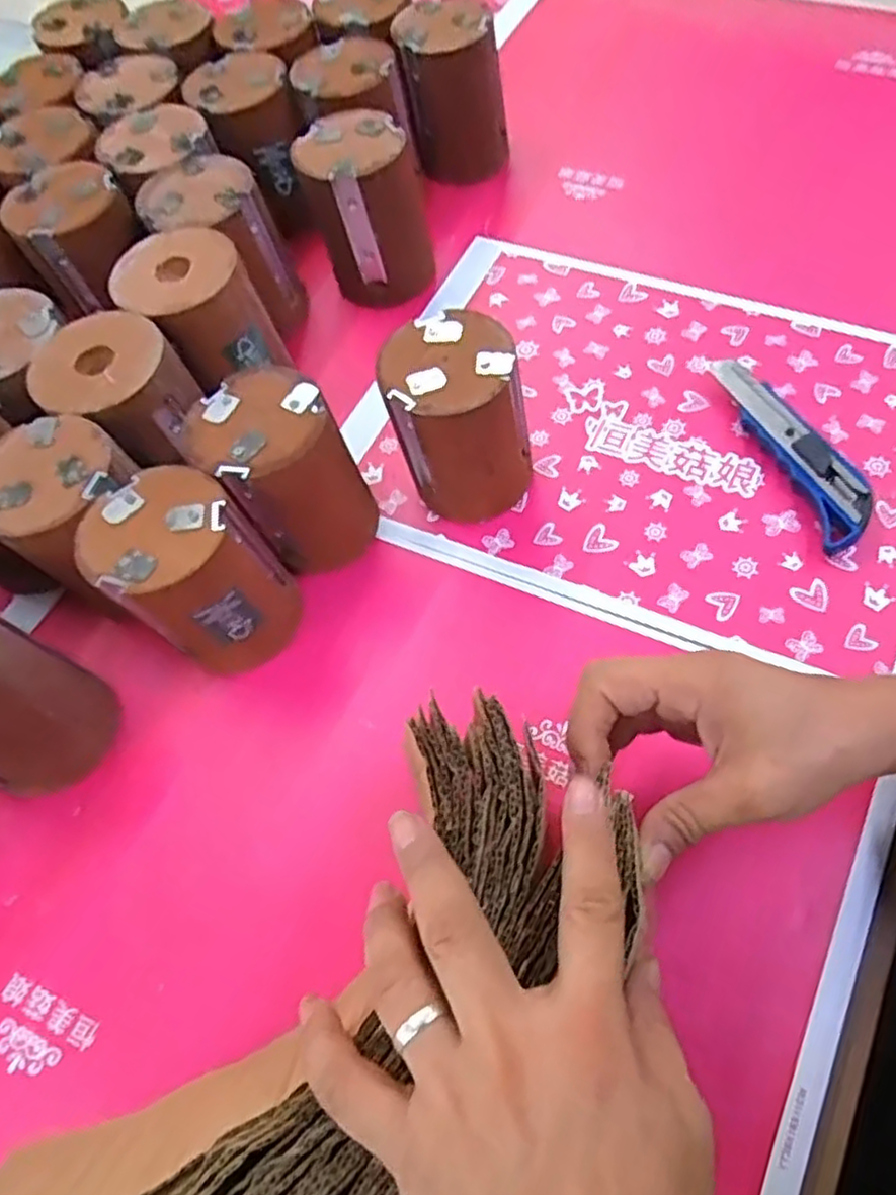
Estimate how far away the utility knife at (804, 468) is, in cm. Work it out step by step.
Edges: (726, 361), (850, 550)
Real size across the view ≈ 14.6 cm
Size in pixels = √((850 - 726)² + (550 - 361)²) = 226 px
Focal length ≈ 720 px
Distance from the camera = focal length · real size / size in pixels = 720 · 14.6 / 226 = 46.5 cm
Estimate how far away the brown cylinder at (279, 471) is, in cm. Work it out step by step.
Edges: (221, 385), (368, 548)
Real size across the view ≈ 13.3 cm
Size in pixels = √((368 - 221)² + (548 - 385)²) = 219 px
Distance from the camera = focal length · real size / size in pixels = 720 · 13.3 / 219 = 43.7 cm
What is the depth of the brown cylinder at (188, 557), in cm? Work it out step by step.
Edges: (119, 488), (260, 666)
Real size across the view ≈ 13.0 cm
Size in pixels = √((260 - 119)² + (666 - 488)²) = 227 px
Distance from the camera = focal length · real size / size in pixels = 720 · 13.0 / 227 = 41.2 cm
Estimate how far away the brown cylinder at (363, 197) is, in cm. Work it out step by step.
Edges: (335, 113), (408, 301)
Real size across the view ≈ 14.9 cm
Size in pixels = √((408 - 335)² + (301 - 113)²) = 202 px
Distance from the camera = focal length · real size / size in pixels = 720 · 14.9 / 202 = 53.1 cm
